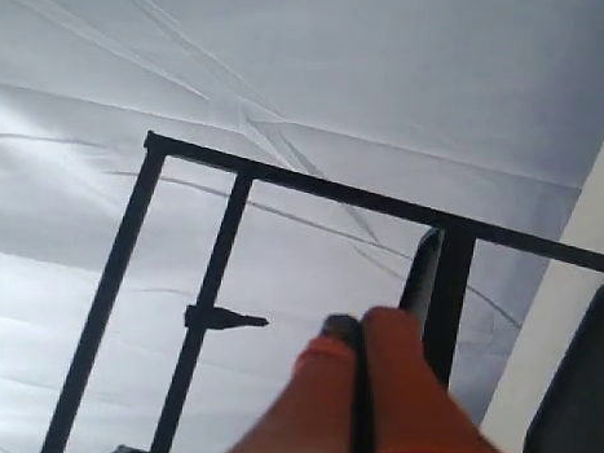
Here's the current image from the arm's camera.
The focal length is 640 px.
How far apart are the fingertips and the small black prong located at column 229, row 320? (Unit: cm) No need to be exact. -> Approx. 30 cm
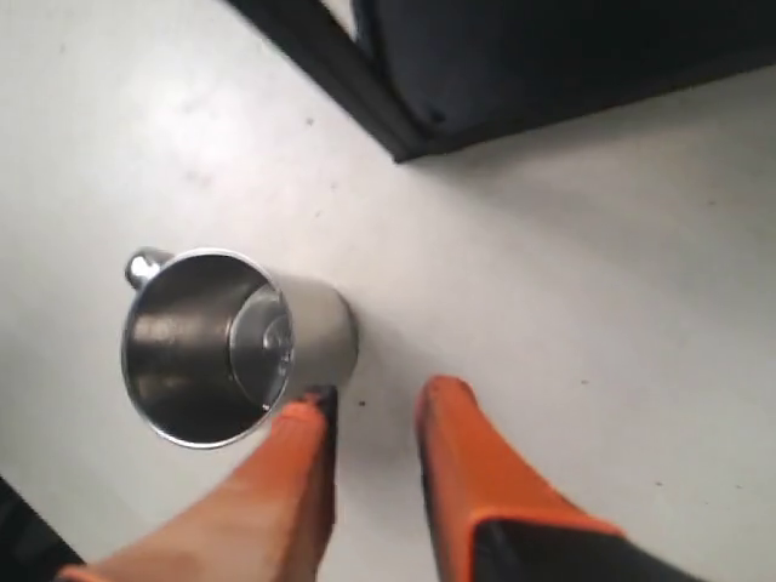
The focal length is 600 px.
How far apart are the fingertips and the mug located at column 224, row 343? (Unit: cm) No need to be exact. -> Approx. 22 cm
